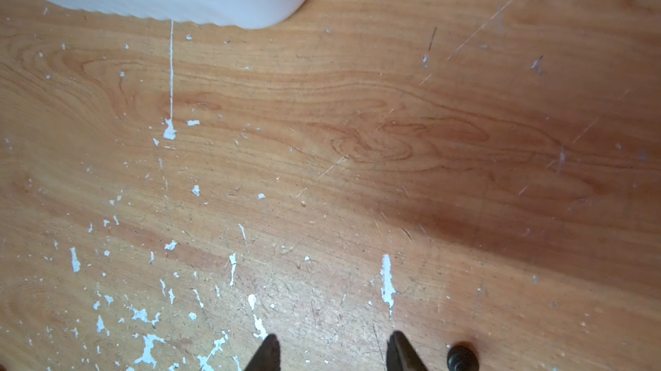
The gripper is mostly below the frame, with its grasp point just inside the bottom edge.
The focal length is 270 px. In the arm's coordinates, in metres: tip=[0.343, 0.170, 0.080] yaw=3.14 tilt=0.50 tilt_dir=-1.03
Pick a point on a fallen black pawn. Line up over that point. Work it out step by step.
Fallen black pawn: pixel (463, 367)
Going straight down, the gripper lands at: (368, 282)
Error right in the picture ≈ 0.051 m
Error up in the picture ≈ -0.033 m
Picture right, in the arm's axes = (cos(yaw), sin(yaw)) = (cos(3.14), sin(3.14)) = (-1.000, 0.002)
Picture up, in the arm's axes = (-sin(yaw), cos(yaw)) = (-0.002, -1.000)
Move = error right × picture right + error up × picture up = 0.051 × (-1.000, 0.002) + (-0.033) × (-0.002, -1.000) = (-0.051, 0.033) m
Goal = tip + move = (0.343, 0.170) + (-0.051, 0.033) = (0.292, 0.203) m
Distance to move = √((-0.051)² + 0.033²) = 0.061 m
Already lined up (within 0.02 m)? 0.061 ≥ 0.02, so no
